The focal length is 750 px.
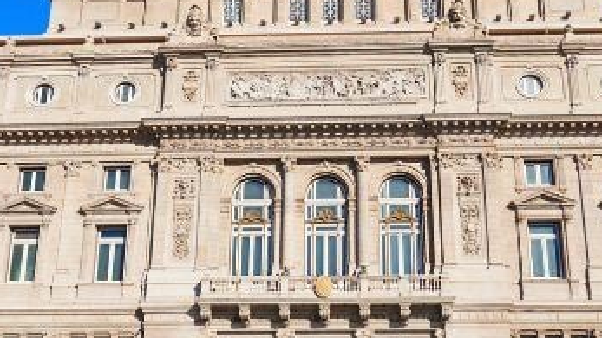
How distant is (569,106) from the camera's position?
3576 centimetres

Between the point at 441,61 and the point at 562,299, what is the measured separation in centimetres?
1277

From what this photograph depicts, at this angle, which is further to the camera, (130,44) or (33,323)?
(130,44)

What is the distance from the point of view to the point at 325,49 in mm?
37599

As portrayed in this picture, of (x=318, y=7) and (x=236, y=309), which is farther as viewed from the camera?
(x=318, y=7)

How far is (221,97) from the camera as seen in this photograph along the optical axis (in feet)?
122

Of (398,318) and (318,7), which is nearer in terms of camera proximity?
(398,318)

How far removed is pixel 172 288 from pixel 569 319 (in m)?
17.7

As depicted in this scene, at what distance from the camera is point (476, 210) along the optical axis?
111 ft

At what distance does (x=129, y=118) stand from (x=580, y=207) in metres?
22.0

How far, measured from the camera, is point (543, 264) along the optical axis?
33582 millimetres

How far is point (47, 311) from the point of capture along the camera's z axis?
33.9 m

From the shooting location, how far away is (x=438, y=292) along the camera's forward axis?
32.0 metres

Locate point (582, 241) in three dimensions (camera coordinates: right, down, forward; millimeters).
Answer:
(12833, 3328, 33466)

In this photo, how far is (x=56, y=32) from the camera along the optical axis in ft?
141

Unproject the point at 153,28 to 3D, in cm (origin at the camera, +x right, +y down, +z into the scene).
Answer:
(-807, -767, 4236)

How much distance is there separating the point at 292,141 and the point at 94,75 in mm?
11035

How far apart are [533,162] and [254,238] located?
1376cm

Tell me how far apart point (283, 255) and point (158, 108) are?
9951 millimetres

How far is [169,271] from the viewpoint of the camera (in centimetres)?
3389

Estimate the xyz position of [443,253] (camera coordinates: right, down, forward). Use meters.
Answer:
(6.40, 3.82, 33.10)
